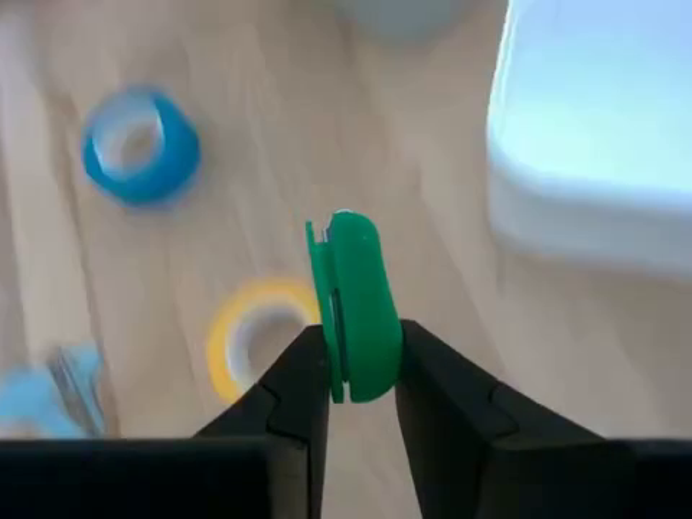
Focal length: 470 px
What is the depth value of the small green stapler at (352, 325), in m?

approximately 0.091 m

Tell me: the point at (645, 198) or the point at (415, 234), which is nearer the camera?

the point at (645, 198)

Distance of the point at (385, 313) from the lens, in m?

approximately 0.092 m

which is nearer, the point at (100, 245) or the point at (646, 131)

the point at (646, 131)

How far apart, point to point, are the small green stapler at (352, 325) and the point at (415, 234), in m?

approximately 0.146 m

